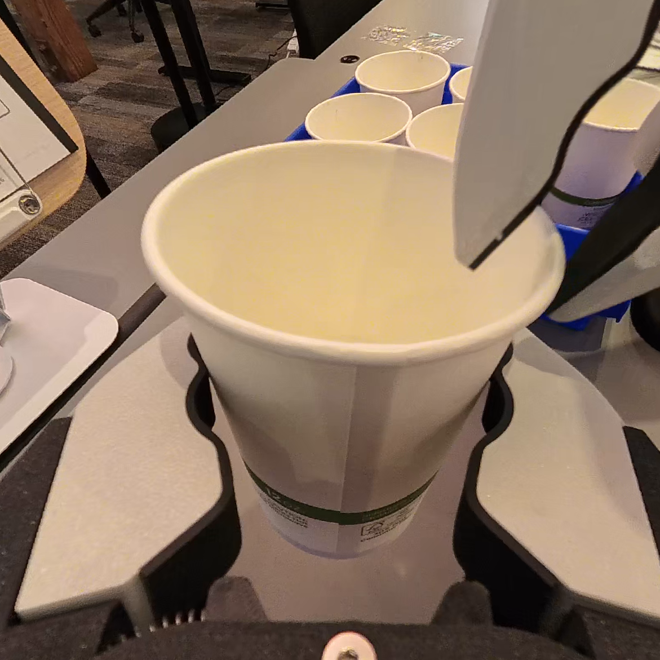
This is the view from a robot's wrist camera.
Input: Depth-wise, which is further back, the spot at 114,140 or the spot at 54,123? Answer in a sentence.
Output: Of the spot at 114,140 and the spot at 54,123, the camera is farther from the spot at 114,140.
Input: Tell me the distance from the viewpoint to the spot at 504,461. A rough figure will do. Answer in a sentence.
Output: The camera sees the spot at 504,461 at a depth of 8 cm.
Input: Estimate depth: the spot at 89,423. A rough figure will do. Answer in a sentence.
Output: The spot at 89,423 sits 9 cm from the camera.
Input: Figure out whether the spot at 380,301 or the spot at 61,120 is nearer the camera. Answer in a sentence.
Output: Comparing the spot at 61,120 and the spot at 380,301, the smaller distance from the camera belongs to the spot at 380,301.
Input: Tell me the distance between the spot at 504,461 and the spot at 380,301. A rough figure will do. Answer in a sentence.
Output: The 3D distance between the spot at 504,461 and the spot at 380,301 comes to 8 cm.
